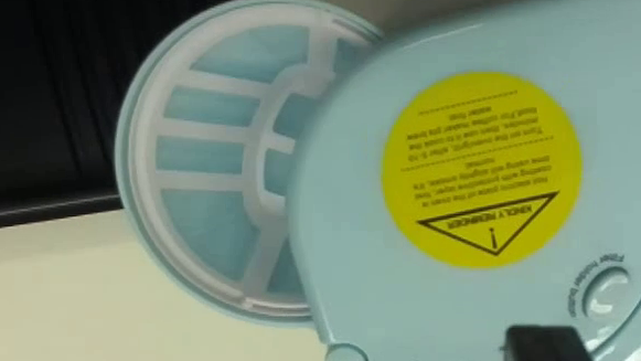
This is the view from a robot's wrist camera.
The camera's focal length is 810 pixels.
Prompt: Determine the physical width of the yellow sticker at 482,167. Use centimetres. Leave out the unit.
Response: 6.5

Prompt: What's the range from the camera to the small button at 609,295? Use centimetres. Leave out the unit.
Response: 27.6

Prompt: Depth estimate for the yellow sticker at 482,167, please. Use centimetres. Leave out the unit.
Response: 26.4

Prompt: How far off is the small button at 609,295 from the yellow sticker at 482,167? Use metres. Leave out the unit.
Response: 0.062

